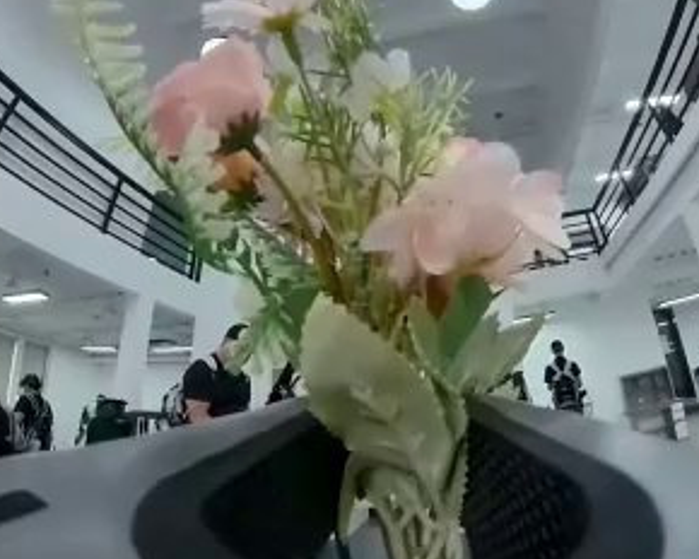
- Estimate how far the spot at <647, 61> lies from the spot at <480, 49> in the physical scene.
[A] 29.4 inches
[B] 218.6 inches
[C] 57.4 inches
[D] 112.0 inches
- [D] 112.0 inches
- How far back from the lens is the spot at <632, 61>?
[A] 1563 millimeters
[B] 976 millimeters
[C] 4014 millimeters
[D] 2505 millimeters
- [C] 4014 millimeters
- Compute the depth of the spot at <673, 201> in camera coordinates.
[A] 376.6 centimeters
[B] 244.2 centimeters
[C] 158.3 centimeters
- [B] 244.2 centimeters
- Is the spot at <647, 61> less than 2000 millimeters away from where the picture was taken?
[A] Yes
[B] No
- [B] No
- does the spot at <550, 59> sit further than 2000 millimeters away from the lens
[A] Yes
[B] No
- [A] Yes
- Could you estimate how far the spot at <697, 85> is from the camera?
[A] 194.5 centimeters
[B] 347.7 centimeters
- [A] 194.5 centimeters
